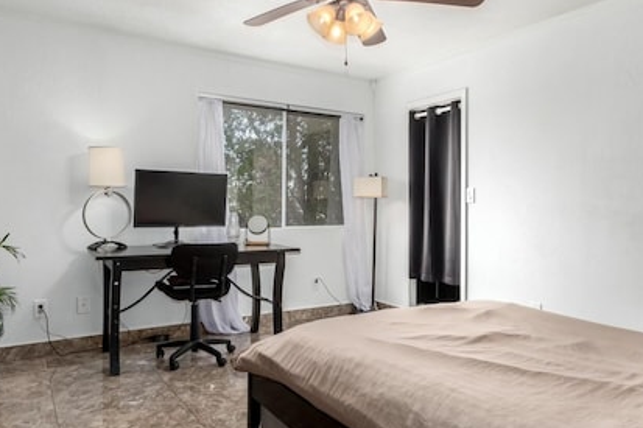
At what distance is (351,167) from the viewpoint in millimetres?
5111

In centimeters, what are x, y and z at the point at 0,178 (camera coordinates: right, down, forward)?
(-228, -26, 341)

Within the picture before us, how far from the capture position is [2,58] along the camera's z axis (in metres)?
3.40

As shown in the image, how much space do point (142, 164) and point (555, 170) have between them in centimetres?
315

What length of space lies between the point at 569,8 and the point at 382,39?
155 centimetres

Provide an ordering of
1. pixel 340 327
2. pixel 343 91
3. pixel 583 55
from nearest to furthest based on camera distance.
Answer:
pixel 340 327 < pixel 583 55 < pixel 343 91

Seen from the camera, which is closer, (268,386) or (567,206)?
(268,386)

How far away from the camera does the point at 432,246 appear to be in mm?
4692

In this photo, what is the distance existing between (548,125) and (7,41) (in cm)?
393

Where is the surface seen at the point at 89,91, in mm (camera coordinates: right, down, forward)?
(-1789, -948, 3724)

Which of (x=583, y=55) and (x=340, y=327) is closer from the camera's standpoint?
(x=340, y=327)

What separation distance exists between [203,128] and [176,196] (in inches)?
27.9

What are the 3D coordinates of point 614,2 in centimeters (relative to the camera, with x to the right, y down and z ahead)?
(188, -137, 325)

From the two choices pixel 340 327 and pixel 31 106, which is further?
pixel 31 106

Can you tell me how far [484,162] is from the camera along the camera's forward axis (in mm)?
4126

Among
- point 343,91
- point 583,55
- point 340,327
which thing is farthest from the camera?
point 343,91

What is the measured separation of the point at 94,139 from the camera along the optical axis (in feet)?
12.3

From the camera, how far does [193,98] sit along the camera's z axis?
4.19 meters

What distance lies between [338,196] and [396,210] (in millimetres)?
603

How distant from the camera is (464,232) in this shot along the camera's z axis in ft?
14.1

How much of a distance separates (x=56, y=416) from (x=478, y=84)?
12.5 ft

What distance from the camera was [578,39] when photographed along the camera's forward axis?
11.3 ft

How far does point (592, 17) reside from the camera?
133 inches
